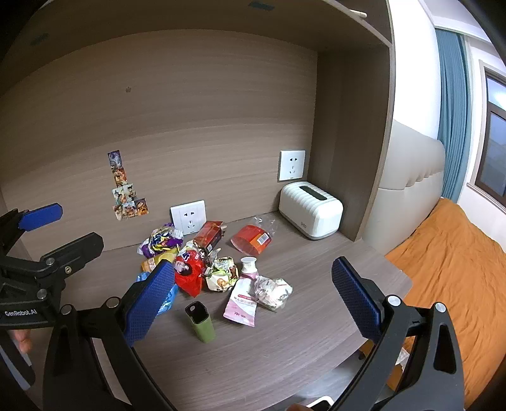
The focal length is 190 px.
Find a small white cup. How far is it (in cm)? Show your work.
Pixel: (248, 266)
Endpoints: (249, 256), (249, 278)
Span in the image = 278 - 256 = 22 px
True span ~ 4.2 cm
Depth = focal length * true span / span in the image = 190 * 4.2 / 22 = 36.3 cm
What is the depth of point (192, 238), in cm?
46.7
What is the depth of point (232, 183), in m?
0.48
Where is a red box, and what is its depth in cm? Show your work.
Pixel: (209, 236)
Endpoints: (201, 228), (218, 241)
Span in the image = sqrt((218 - 201)**2 + (241 - 228)**2) = 21 px
True span ~ 5.0 cm
Depth = focal length * true span / span in the image = 190 * 5.0 / 21 = 45.2 cm
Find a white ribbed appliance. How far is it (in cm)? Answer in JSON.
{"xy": [310, 210], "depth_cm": 45.0}
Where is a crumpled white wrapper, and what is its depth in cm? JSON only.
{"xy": [274, 291], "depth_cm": 29.9}
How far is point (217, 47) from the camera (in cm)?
30.0
